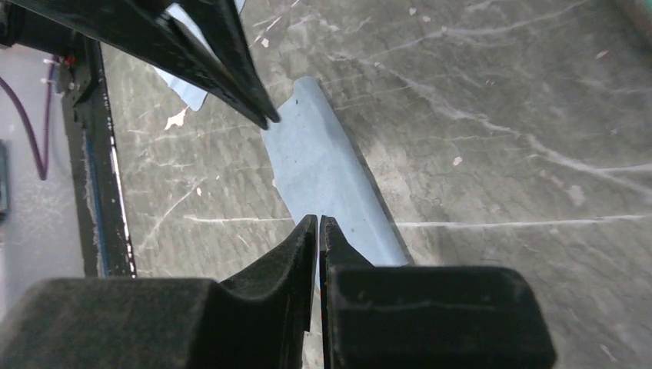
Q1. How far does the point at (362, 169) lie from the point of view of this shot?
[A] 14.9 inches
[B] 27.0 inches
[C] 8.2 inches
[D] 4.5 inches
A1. [C]

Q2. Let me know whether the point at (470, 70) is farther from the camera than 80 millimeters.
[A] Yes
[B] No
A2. [A]

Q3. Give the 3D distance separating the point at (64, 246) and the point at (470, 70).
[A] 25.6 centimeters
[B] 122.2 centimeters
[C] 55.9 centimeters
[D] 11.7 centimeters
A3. [C]

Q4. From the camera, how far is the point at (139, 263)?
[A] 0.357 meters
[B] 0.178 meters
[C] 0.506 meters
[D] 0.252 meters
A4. [A]

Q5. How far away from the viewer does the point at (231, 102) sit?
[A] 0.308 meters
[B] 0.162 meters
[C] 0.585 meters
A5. [B]

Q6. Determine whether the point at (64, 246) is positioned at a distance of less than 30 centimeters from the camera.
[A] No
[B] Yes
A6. [A]

